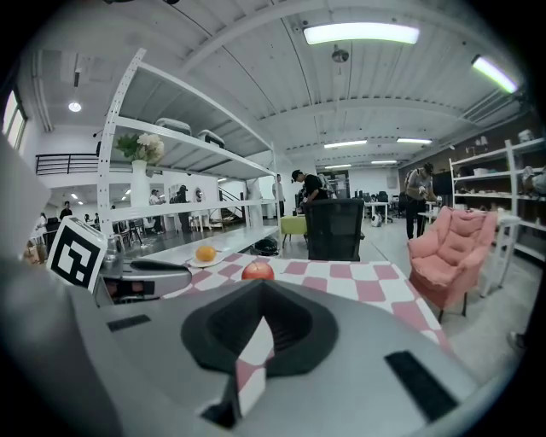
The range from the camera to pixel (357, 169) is 4.34 m.
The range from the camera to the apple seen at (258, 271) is 0.28 m.
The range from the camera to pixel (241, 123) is 1.15 m.
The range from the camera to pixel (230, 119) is 1.04 m.
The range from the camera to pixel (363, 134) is 2.91 m.
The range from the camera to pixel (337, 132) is 2.97 m.
